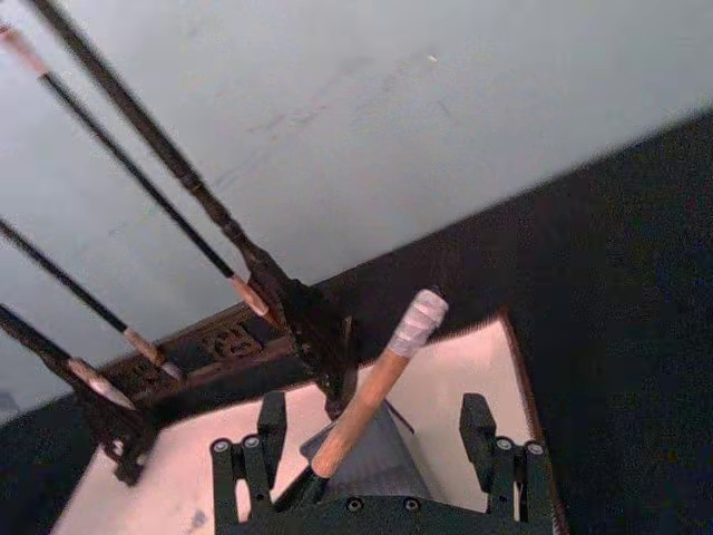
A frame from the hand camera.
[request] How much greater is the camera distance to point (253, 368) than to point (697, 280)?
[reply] About 19.1 cm.
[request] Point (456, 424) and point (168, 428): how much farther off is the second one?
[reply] About 18.4 cm.
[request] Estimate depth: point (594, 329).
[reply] About 28.1 cm.
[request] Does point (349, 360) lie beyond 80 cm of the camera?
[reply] Nope.
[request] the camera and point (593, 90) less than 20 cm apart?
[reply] Nope.
